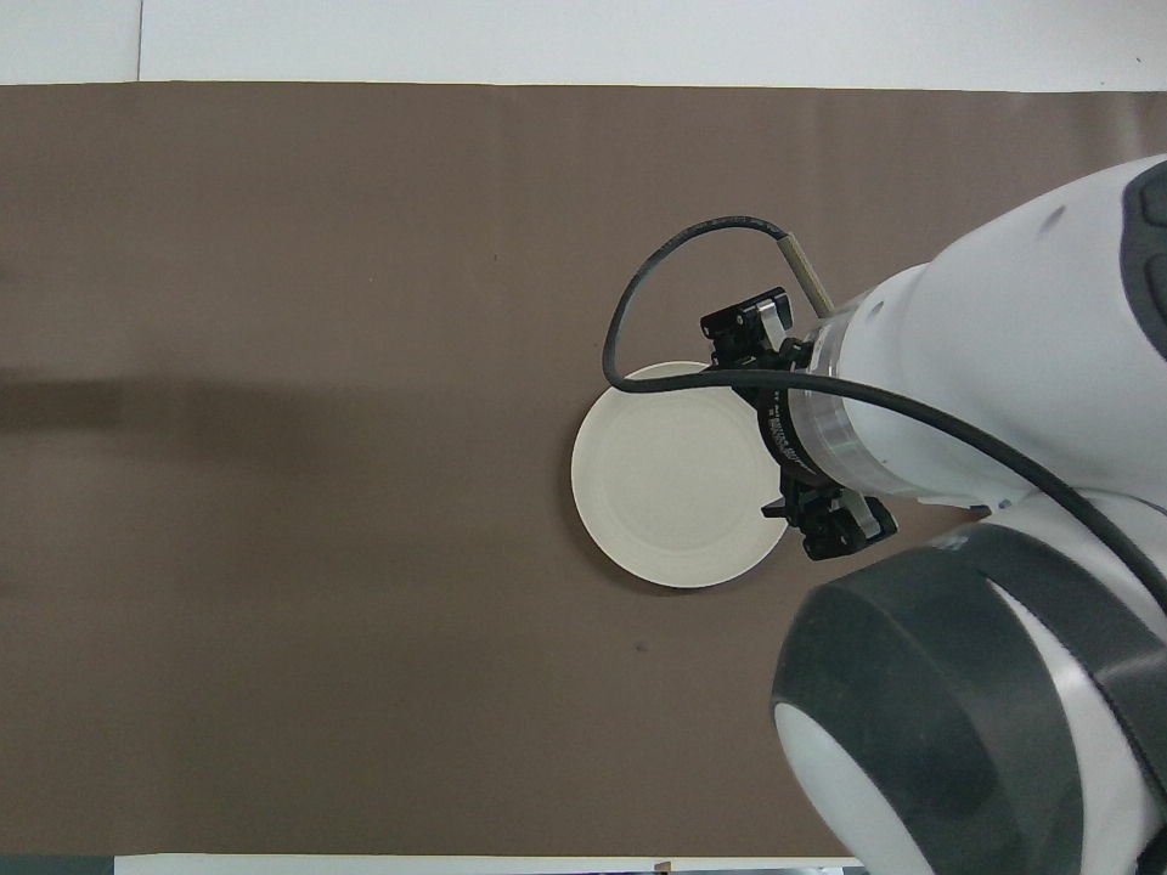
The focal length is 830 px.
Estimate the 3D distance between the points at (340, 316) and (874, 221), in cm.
57.5
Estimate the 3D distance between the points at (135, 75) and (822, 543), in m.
0.85
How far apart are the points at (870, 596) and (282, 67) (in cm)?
87.1
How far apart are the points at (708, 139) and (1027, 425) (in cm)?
74.0
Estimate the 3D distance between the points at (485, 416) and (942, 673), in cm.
66.9
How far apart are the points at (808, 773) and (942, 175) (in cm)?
84.6
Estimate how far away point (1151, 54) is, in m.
0.91
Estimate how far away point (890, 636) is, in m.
0.22
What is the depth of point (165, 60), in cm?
90.5
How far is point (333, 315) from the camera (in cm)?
87.8
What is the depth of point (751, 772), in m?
0.82
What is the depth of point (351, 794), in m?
0.82
